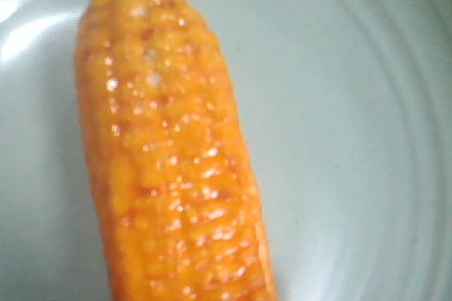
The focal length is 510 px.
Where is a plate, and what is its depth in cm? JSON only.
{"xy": [386, 106], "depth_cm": 15.0}
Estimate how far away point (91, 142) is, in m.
0.107
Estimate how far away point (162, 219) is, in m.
0.103
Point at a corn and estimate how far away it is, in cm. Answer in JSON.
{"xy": [174, 185], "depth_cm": 10.4}
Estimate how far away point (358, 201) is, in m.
0.151
